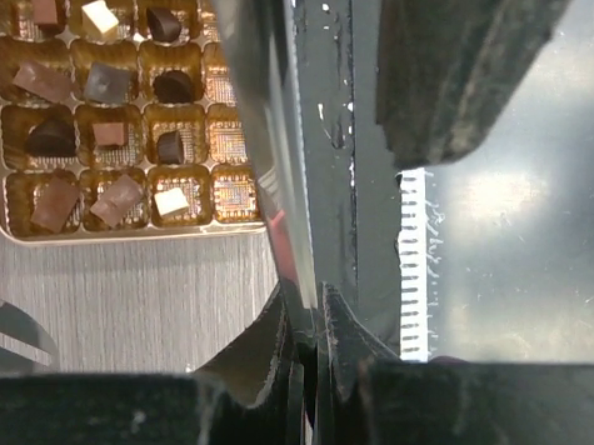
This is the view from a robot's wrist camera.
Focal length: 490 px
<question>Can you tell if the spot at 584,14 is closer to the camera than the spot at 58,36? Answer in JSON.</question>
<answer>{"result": false}</answer>
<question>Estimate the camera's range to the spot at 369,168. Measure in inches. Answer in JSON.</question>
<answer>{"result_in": 16.8}</answer>
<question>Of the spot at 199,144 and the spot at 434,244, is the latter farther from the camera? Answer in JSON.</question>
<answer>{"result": true}</answer>
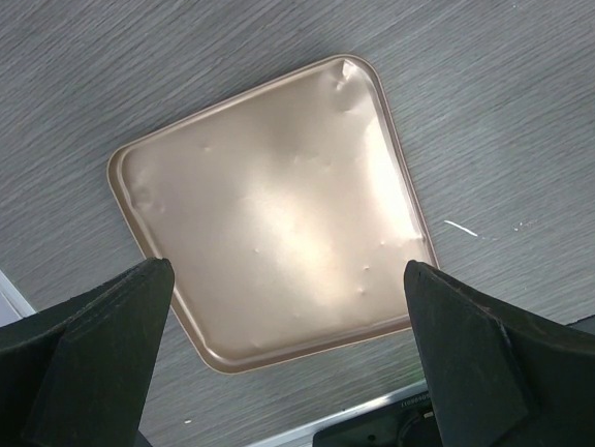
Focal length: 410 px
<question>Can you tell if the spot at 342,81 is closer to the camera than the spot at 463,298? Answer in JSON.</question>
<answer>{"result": false}</answer>
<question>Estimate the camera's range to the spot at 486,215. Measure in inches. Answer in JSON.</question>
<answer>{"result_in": 10.2}</answer>
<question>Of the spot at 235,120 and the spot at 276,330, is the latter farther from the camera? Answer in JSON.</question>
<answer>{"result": true}</answer>
